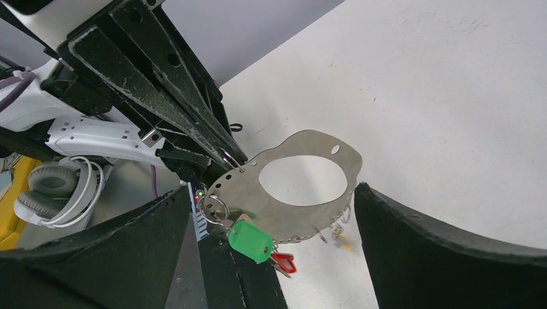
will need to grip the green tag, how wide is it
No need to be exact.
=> 2 centimeters
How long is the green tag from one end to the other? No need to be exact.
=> 3 centimeters
